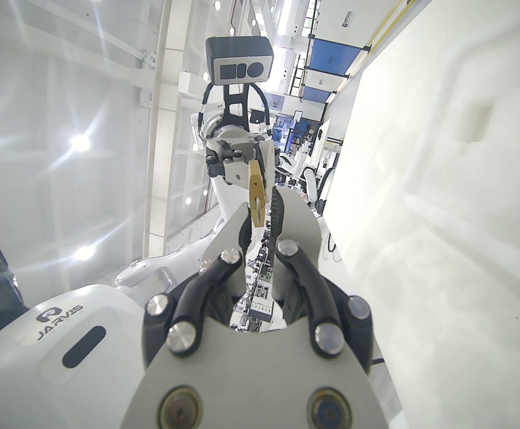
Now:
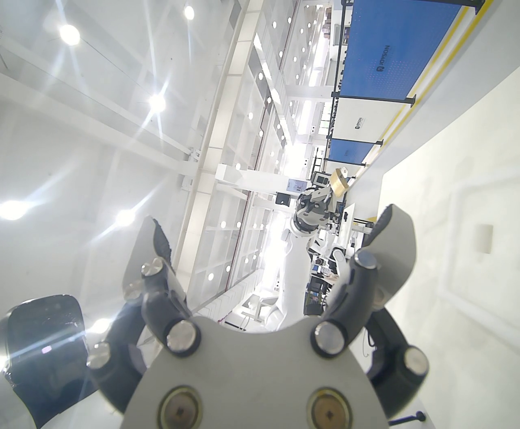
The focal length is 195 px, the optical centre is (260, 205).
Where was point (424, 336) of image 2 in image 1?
[375, 244]
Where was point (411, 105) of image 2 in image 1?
[407, 2]
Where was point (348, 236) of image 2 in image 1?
[320, 155]
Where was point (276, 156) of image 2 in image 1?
hidden
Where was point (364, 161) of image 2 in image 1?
[347, 71]
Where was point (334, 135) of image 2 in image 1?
[317, 35]
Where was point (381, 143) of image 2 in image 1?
[368, 48]
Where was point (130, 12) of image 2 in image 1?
out of view
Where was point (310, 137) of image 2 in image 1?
[291, 40]
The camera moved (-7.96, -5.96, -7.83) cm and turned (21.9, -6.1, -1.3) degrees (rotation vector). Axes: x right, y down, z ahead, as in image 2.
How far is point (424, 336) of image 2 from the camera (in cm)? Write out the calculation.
Match in image 1: (375, 244)
Lens distortion: too large to triangulate
Depth by eye ≈ 39.2 cm
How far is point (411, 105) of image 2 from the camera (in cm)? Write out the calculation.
Match in image 1: (407, 2)
Lens distortion: too large to triangulate
Depth by eye ≈ 258.7 cm
